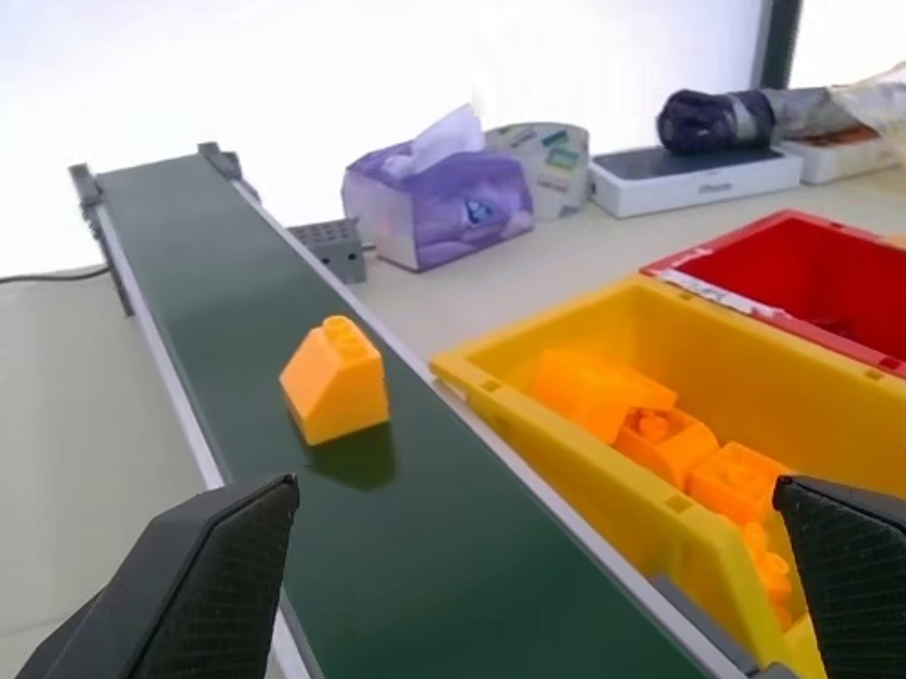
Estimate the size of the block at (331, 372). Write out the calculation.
Physical size ≈ 3.9 cm
Edges: (316, 327), (352, 432)
Size in pixels = √((352 − 316)² + (432 − 327)²) = 111 px
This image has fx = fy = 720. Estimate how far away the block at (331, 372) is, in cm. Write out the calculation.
Distance from the camera = focal length × physical size / size in pixels = 720 × 3.9 / 111 = 25.3 cm
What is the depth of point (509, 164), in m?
0.56
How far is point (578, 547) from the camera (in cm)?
19.8
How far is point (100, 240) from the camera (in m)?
0.46
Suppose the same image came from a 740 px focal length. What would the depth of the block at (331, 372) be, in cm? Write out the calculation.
Distance from the camera = focal length × physical size / size in pixels = 740 × 3.9 / 111 = 26.0 cm
